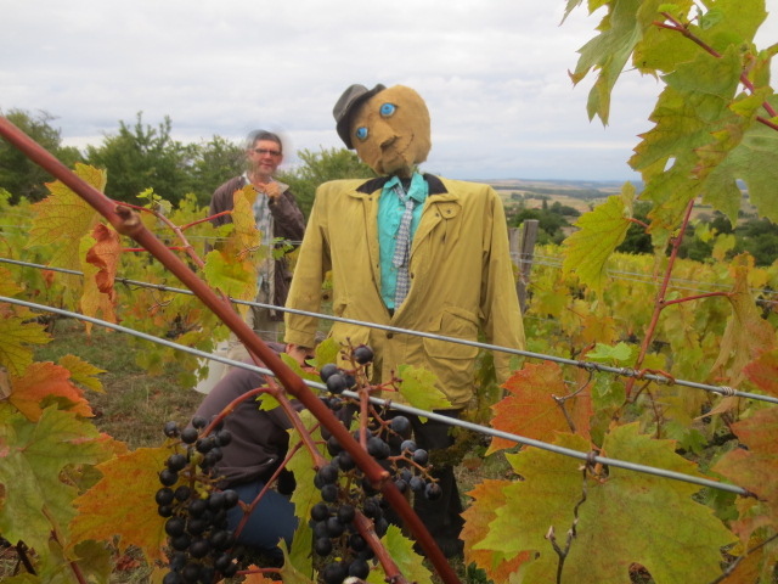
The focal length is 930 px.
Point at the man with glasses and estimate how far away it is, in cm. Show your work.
Pixel: (269, 225)
Edge pixels: (261, 130), (266, 340)
Span in pixels = sqrt((266 - 261)^2 + (340 - 130)^2) = 210 px
True span: about 85.4 cm
Depth = focal length * true span / span in pixels = 930 * 85.4 / 210 = 378.2 cm
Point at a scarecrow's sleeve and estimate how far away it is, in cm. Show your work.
Pixel: (501, 292)
Edge pixels: (494, 190), (503, 382)
Span in pixels = sqrt((503 - 494)^2 + (382 - 190)^2) = 192 px
True span: about 58.8 cm
Depth = focal length * true span / span in pixels = 930 * 58.8 / 192 = 284.8 cm
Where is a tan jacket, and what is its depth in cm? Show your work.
Pixel: (437, 280)
Edge pixels: (303, 243), (519, 316)
Span in pixels = sqrt((519 - 303)^2 + (316 - 243)^2) = 228 px
True span: about 69.5 cm
Depth = focal length * true span / span in pixels = 930 * 69.5 / 228 = 283.5 cm
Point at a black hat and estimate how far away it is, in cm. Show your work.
Pixel: (350, 108)
Edge pixels: (338, 134), (364, 85)
Span in pixels = sqrt((364 - 338)^2 + (134 - 85)^2) = 55 px
True span: about 17.2 cm
Depth = focal length * true span / span in pixels = 930 * 17.2 / 55 = 290.8 cm
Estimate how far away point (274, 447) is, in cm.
285.9
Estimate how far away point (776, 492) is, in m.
1.516
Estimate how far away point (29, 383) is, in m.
1.715
